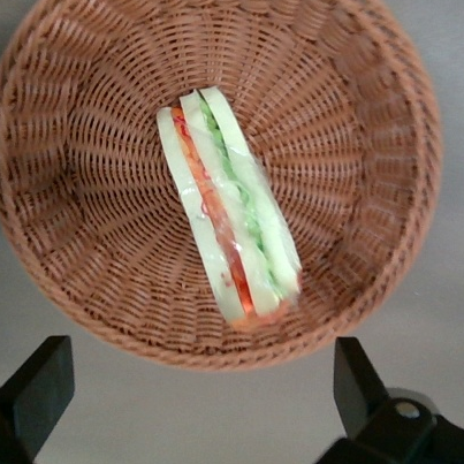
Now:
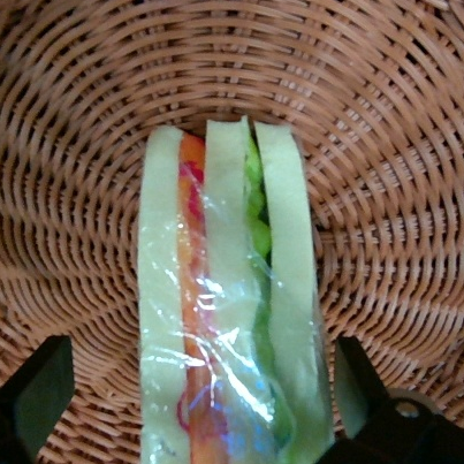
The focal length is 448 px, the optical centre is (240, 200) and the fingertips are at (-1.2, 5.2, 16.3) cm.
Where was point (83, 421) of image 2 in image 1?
[174, 307]
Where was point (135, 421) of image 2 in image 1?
[204, 301]
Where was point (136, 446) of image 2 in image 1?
[208, 312]
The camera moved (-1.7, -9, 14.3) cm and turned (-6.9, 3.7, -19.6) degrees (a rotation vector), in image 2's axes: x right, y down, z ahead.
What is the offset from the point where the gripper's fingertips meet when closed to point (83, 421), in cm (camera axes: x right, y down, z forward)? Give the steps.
Same point in image 1: (174, 307)
Lens distortion: small
Corrected for the turn = (174, 307) rotated by (6.9, -3.7, 19.6) degrees = (123, 221)
Parallax in y = 221 - 421 = -200 px
Pixels from centre = 221 - 200 = 21 px
Depth = (focal length * move down - pixels from centre * move ahead) / parallax = (448 * (-9) - 21 * 14.3) / (-200) = (-4032 - 300.3) / (-200) = -4332.3 / (-200) = 21.7 cm
Right of the camera = (x - centre x) * depth / focal length = (83 - 240) * 21.7 / 448 = -7.6 cm
Down from the camera = (y - centre y) * depth / focal length = (421 - 200) * 21.7 / 448 = 10.7 cm
Offset = (right, down, depth) - fingertips = (-7.6, 10.7, 21.7) - (-1.2, 5.2, 16.3) = (-6.4, 5.5, 5.4) cm
If I closed now, would that point be between the fingertips? no
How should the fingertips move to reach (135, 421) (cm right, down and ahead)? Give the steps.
Same point in image 1: (204, 301)
Lens distortion: small
Corrected for the turn = (204, 301) rotated by (6.9, -3.7, 19.6) degrees = (154, 225)
Parallax in y = 225 - 421 = -196 px
Pixels from centre = 225 - 200 = 25 px
Depth = (focal length * move down - pixels from centre * move ahead) / parallax = (448 * (-9) - 25 * 14.3) / (-196) = (-4032 - 357.5) / (-196) = -4389.5 / (-196) = 22.4 cm
Right of the camera: about -5.3 cm
Down from the camera: about 11.2 cm
Offset = (right, down, depth) - fingertips = (-5.3, 11.2, 22.4) - (-1.2, 5.2, 16.3) = (-4.1, 6.0, 6.1) cm
If I closed now, would that point be between the fingertips? no
